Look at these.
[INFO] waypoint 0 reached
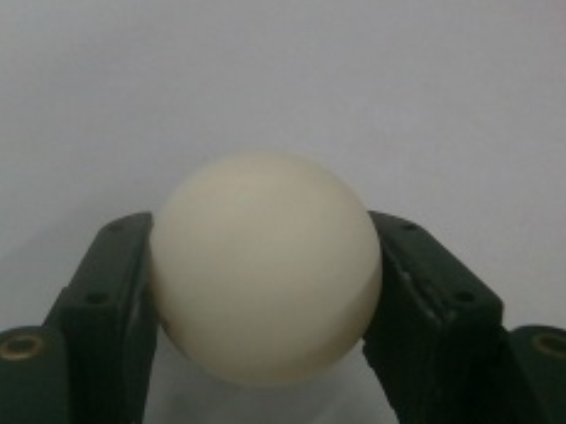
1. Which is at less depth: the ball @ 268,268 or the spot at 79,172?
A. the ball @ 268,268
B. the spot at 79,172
A
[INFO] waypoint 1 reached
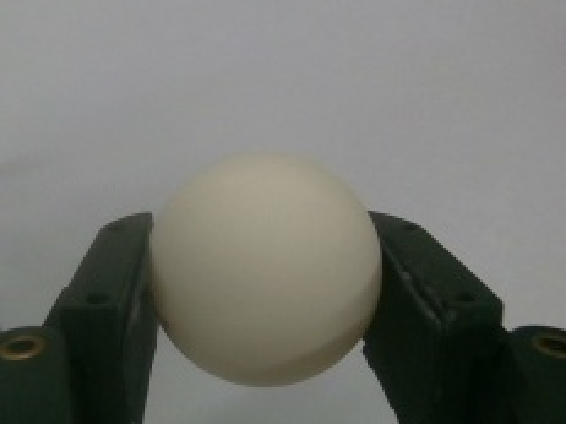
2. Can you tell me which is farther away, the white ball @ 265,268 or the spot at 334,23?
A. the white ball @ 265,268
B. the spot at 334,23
B
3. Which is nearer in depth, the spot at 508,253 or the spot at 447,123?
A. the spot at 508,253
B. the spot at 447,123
A
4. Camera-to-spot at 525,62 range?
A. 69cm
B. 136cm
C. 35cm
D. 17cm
C
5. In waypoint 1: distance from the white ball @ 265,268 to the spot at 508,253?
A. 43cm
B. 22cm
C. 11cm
B
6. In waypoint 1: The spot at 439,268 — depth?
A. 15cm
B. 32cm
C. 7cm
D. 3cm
C
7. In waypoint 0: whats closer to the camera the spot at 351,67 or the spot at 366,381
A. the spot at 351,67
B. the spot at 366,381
B
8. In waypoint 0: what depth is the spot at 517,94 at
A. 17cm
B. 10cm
A
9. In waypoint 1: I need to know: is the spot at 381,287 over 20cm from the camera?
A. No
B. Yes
A
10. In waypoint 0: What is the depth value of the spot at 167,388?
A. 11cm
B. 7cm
A
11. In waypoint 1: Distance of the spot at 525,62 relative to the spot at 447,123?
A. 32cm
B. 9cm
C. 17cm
B
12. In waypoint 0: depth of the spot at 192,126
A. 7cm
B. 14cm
B
